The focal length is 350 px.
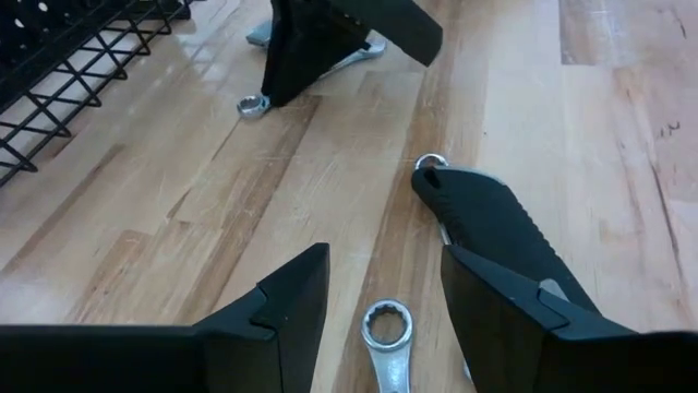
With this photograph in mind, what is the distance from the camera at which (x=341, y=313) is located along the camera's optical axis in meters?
0.16

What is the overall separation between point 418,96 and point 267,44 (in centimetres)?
14.3

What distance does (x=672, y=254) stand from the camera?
154 mm

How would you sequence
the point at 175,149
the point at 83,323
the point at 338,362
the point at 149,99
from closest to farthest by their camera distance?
the point at 338,362 < the point at 83,323 < the point at 175,149 < the point at 149,99

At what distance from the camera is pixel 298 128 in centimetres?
24.3

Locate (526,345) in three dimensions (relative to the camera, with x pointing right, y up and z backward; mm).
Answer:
(31, -26, -63)

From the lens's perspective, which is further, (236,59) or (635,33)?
(236,59)

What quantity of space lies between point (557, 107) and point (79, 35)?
0.41 m

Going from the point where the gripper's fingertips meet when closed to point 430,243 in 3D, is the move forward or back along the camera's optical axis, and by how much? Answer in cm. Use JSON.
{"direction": "forward", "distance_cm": 6.6}

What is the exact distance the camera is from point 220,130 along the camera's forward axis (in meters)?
0.26

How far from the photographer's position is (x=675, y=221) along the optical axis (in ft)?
0.53

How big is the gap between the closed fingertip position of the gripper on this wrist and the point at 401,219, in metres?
0.08

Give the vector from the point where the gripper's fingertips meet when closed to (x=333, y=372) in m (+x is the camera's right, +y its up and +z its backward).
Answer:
(-0.018, -0.054, -0.038)

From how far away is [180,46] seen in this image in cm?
34.0

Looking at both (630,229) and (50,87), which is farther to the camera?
(50,87)

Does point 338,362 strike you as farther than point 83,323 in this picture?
No

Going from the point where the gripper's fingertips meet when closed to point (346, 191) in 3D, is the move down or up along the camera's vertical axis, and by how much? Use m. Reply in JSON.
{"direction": "up", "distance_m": 0.024}

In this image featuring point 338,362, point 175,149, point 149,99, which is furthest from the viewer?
point 149,99

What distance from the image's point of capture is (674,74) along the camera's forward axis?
0.22 meters

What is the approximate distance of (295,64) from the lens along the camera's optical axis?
0.800 feet

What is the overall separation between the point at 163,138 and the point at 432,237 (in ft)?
0.69

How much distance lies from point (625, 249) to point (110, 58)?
17.01 inches

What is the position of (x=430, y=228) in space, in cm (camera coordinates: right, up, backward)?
(4.0, -1.5, -18.1)

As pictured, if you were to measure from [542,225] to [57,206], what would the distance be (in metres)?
0.30

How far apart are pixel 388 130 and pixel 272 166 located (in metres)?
0.08

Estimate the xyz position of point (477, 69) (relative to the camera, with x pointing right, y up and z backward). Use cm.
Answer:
(8.9, 9.3, -25.0)

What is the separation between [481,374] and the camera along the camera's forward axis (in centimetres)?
8.0
